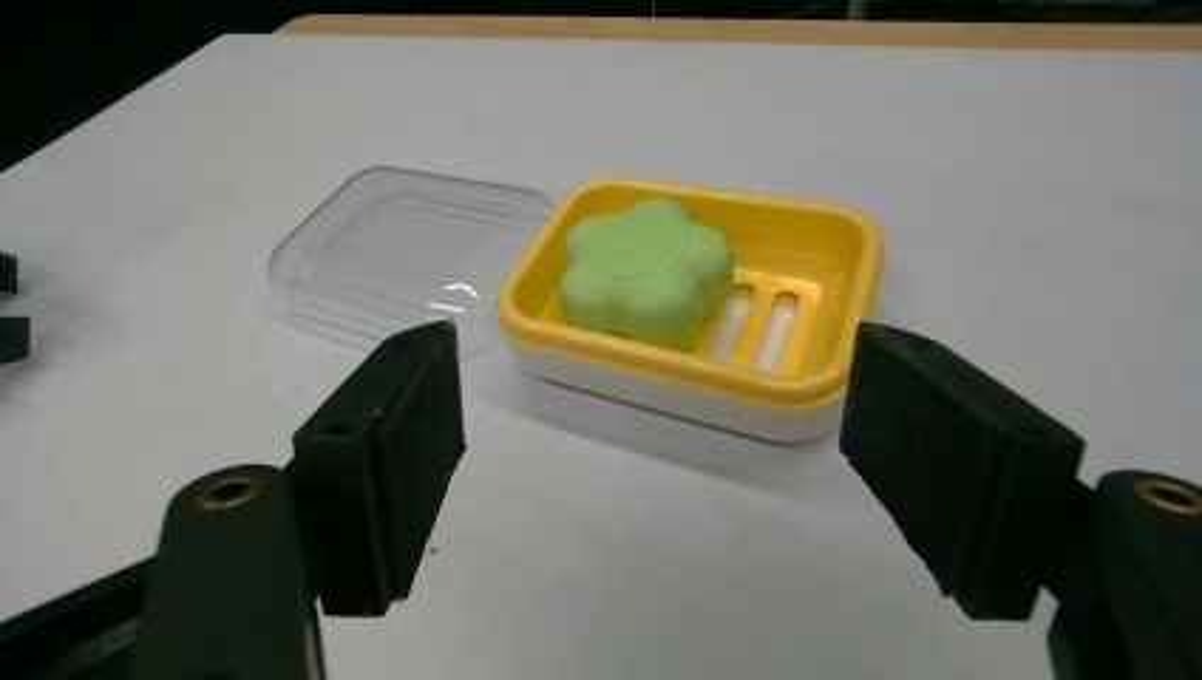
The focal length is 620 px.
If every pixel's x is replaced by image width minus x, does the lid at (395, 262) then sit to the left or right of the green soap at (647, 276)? Right.
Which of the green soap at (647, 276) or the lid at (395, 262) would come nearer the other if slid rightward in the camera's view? The lid.
